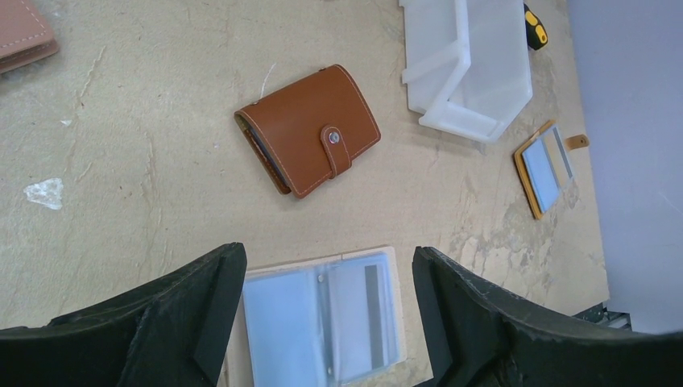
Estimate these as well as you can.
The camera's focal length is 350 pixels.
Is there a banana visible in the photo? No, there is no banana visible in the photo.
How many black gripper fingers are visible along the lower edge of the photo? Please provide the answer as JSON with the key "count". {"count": 2}
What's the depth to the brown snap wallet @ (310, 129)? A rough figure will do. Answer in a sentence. The range from the camera to the brown snap wallet @ (310, 129) is 267 mm.
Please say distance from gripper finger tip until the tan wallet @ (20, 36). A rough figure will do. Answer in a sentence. Measured at the fingertips, my distance to the tan wallet @ (20, 36) is 192 mm.
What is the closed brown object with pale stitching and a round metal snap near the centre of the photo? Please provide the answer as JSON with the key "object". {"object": "wallet"}
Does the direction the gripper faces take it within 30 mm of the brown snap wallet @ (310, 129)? no
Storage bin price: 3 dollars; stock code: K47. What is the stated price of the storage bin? 3 dollars
